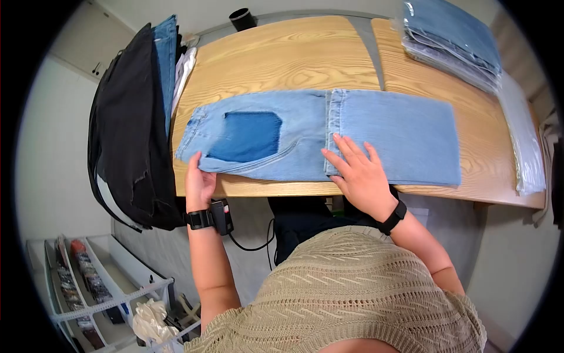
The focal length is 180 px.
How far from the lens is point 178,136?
456 millimetres

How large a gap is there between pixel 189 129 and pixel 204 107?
71 millimetres

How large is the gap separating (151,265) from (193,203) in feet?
5.928

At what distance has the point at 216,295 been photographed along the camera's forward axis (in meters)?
0.287

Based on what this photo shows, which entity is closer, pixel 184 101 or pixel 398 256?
pixel 398 256

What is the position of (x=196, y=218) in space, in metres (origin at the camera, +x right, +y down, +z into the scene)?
(-0.186, 0.069, 0.314)

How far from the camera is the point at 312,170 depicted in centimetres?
34.9

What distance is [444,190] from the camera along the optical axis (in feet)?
0.949

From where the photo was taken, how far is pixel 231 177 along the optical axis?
402mm

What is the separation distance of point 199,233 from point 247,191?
14.3 centimetres

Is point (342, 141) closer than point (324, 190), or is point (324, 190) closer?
point (342, 141)

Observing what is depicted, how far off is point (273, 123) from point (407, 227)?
0.338 meters

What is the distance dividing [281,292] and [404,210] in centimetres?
23.9

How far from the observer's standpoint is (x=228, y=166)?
13.28 inches

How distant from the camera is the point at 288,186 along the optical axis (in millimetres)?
375

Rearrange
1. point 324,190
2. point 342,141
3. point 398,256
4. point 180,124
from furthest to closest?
1. point 180,124
2. point 324,190
3. point 342,141
4. point 398,256

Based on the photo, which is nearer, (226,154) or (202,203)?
(202,203)

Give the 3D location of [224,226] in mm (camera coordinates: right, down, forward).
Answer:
(-130, 84, 325)

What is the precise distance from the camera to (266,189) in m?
0.385

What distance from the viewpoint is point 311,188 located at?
36.5 cm

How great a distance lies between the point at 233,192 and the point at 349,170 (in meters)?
0.255

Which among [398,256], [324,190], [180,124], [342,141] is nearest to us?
[398,256]

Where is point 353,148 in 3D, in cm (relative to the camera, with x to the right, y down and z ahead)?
(11.4, -6.4, 31.7)
